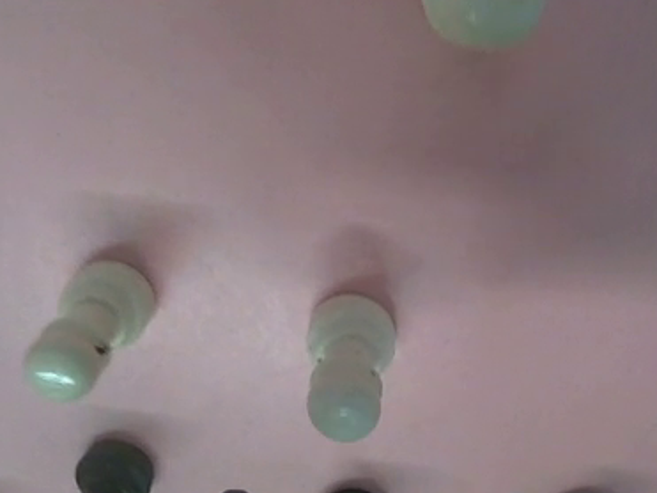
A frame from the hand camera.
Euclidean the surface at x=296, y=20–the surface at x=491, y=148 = 4 cm
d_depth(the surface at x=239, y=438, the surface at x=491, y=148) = 3 cm
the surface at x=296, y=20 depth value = 11 cm
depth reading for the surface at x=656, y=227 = 11 cm
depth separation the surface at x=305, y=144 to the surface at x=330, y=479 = 3 cm
